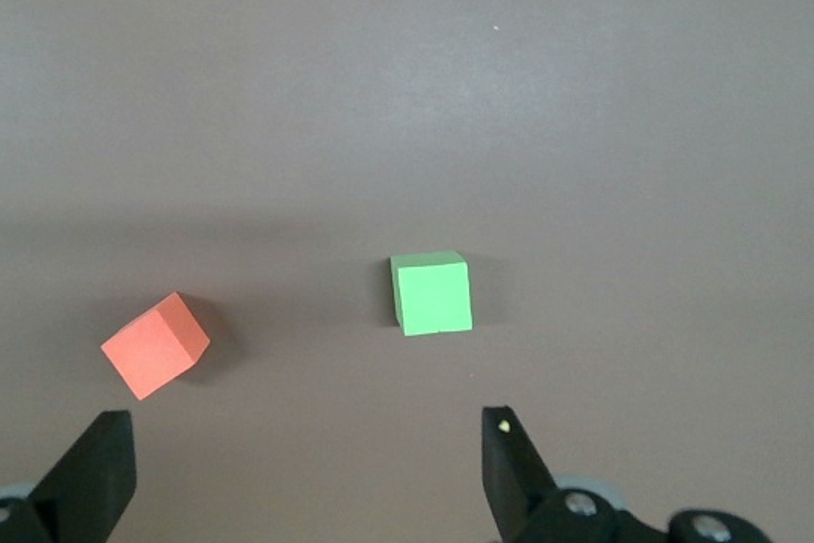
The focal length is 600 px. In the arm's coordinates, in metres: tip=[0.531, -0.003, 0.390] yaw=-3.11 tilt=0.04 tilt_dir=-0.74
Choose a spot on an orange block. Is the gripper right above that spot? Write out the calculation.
Orange block: pixel (163, 342)
Going straight down, the gripper lands at: (344, 225)
Gap right in the picture ≈ -0.156 m
Gap up in the picture ≈ -0.091 m
Picture right, in the arm's axes = (cos(yaw), sin(yaw)) = (cos(-3.11), sin(-3.11)) = (-1.000, -0.032)
Picture up, in the arm's axes = (-sin(yaw), cos(yaw)) = (0.032, -1.000)
Move = gap right · picture right + gap up · picture up = -0.156 · (-1.000, -0.032) + (-0.091) · (0.032, -1.000) = (0.153, 0.096) m
Target = tip + move = (0.531, -0.003) + (0.153, 0.096) = (0.684, 0.093) m
Distance to move = √(0.153² + 0.096²) = 0.181 m
Lined up (within 0.02 m)? 0.181 ≥ 0.02, so no
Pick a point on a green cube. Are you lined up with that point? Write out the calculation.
Green cube: pixel (431, 290)
Going straight down, the gripper lands at: (344, 225)
Gap right in the picture ≈ 0.075 m
Gap up in the picture ≈ -0.048 m
Picture right, in the arm's axes = (cos(yaw), sin(yaw)) = (cos(-3.11), sin(-3.11)) = (-1.000, -0.032)
Picture up, in the arm's axes = (-sin(yaw), cos(yaw)) = (0.032, -1.000)
Move = gap right · picture right + gap up · picture up = 0.075 · (-1.000, -0.032) + (-0.048) · (0.032, -1.000) = (-0.077, 0.046) m
Target = tip + move = (0.531, -0.003) + (-0.077, 0.046) = (0.454, 0.043) m
Distance to move = √((-0.077)² + 0.046²) = 0.090 m
Lined up (within 0.02 m)? 0.090 ≥ 0.02, so no
